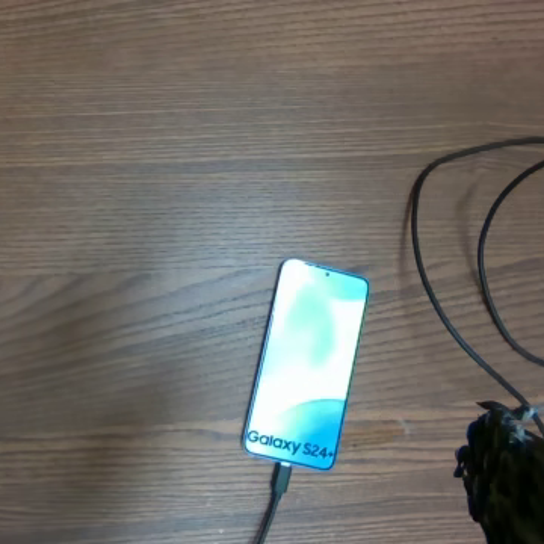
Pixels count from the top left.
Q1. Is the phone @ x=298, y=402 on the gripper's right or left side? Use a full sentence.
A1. To line up with the phone @ x=298, y=402, the gripper must shift right.

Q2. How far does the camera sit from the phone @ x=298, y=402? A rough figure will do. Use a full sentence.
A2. The depth of the phone @ x=298, y=402 is 15 inches.

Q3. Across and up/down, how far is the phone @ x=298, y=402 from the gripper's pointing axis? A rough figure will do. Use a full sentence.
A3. To center the phone @ x=298, y=402 on the tool axis, the gripper moves 3 inches right and 8 inches down.

